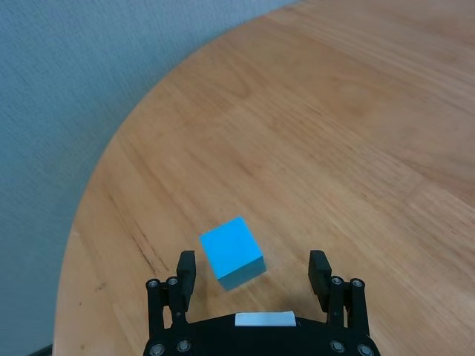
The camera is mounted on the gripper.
Operator: Judging by the image, how wide do you think the loose light blue block is, in cm? A rough figure will do. Write numbers in words.
Robot: Three centimetres
Operator: Give me the depth of the loose light blue block. I need it in cm. A rough figure will do. Write numbers in words.
Robot: Seventeen centimetres
